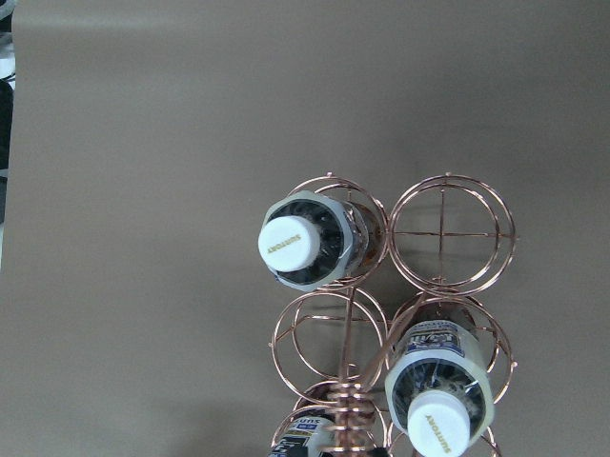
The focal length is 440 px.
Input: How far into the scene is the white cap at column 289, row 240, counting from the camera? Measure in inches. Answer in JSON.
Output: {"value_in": 10}
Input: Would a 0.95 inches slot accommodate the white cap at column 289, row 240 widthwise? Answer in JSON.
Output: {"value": false}
